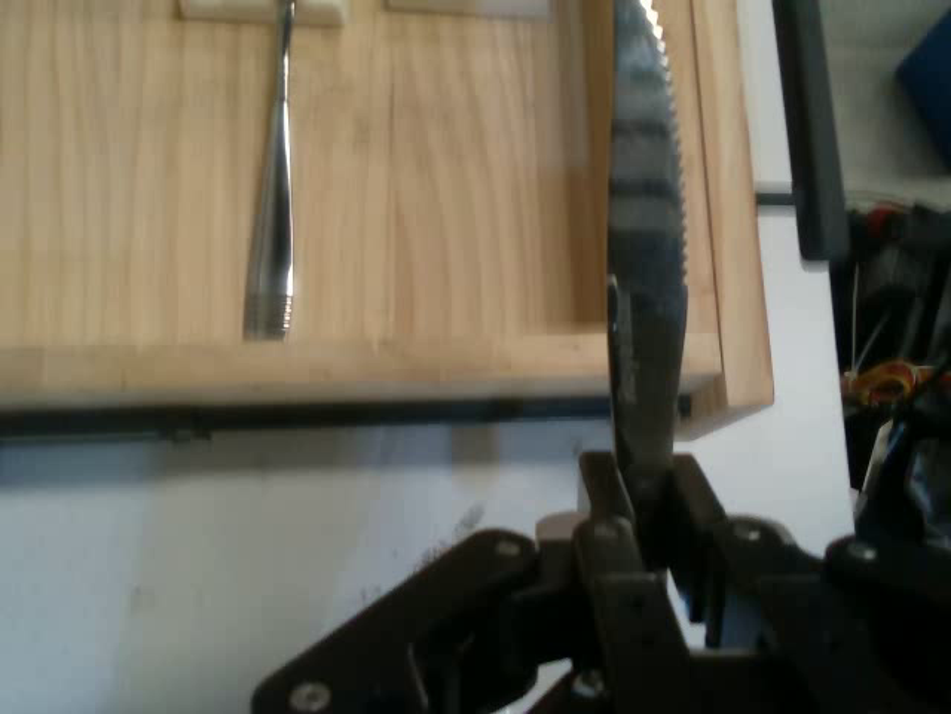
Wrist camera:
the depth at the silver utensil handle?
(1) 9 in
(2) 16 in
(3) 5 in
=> 2
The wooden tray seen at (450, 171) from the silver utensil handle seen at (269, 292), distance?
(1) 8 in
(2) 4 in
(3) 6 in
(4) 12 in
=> 2
